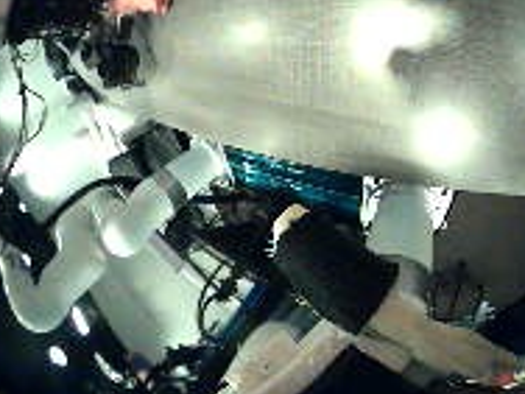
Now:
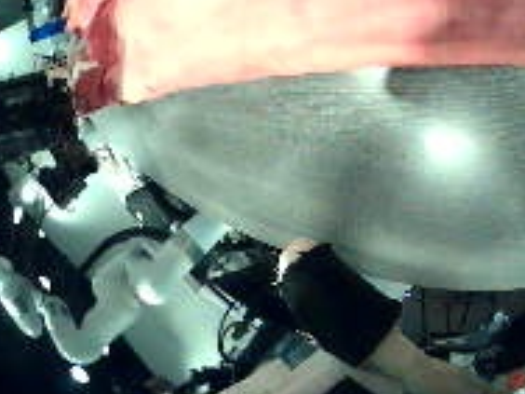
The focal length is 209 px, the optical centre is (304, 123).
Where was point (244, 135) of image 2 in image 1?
out of view
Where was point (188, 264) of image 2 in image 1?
[169, 206]
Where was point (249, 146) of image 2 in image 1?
out of view
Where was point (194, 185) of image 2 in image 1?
[187, 92]
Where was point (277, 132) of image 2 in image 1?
out of view
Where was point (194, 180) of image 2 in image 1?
[188, 81]
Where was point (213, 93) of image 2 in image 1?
out of view
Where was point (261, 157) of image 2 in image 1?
out of view
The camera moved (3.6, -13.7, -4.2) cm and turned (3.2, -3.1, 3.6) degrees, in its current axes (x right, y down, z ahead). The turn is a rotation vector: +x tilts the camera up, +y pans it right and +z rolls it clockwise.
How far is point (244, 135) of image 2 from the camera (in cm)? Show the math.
Match in image 1: out of view, so can't triangulate
Estimated depth ~ 21.4 cm
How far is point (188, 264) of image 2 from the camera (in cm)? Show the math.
Match in image 1: (169, 206)
Lens distortion: too large to triangulate
Estimated depth ~ 42.1 cm
